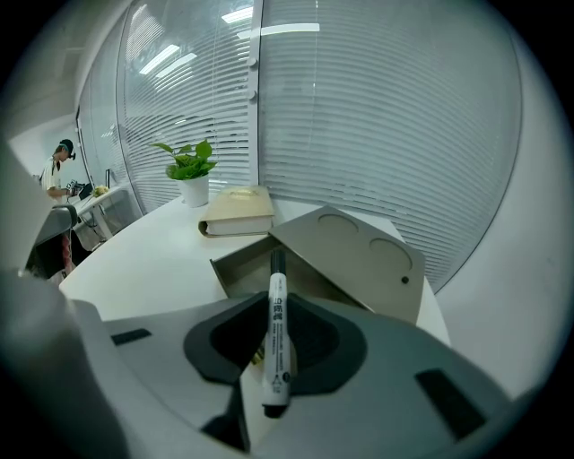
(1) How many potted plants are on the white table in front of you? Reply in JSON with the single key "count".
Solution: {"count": 1}
(2) Range to pixel [398, 263]? Give it in mm.
Solution: 167 millimeters
(3) Estimate how far from the lens the marker at pixel [277, 331] is. Give it in mm.
Solution: 89 millimeters
(4) From the viewpoint of this shot, is pixel [339, 216] under 550 millimeters away? (yes/no)
Solution: yes
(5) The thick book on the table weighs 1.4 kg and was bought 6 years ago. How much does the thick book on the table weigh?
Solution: The thick book weighs 1.4 kg.
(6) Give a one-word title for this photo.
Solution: Workspace
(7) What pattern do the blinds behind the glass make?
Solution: The blinds make a pattern of thin horizontal stripes.
(8) what's the real distance pixel [285, 149] to the marker at pixel [277, 331]
Give it in mm.
Solution: 435 millimeters
